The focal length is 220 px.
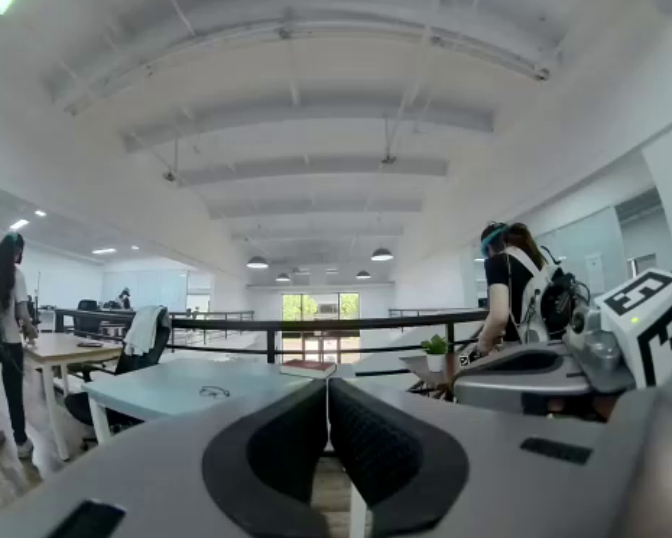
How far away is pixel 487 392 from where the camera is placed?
131mm

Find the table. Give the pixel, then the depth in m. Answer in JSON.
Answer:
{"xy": [178, 386], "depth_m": 0.792}

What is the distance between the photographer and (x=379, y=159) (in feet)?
13.774

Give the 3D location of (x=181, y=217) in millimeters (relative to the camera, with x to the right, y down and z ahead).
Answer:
(-3492, -1189, 4224)

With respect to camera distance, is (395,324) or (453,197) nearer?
(395,324)

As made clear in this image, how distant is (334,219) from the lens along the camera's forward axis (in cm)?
615.8

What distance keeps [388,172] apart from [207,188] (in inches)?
159.91

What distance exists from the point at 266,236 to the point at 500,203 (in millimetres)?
5760

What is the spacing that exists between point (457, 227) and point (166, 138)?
5508 mm

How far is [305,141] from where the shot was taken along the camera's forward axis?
138.80 inches

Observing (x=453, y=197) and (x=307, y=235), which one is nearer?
(x=453, y=197)

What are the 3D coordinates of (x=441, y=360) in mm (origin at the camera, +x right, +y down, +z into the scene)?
(617, 530, 1140)

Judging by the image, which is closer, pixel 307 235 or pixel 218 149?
pixel 218 149

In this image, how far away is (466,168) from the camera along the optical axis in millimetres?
3695

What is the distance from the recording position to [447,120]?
275.0 cm

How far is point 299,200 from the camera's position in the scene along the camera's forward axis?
5544 millimetres

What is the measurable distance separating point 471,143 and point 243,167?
14.609ft

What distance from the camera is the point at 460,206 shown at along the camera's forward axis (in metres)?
4.066
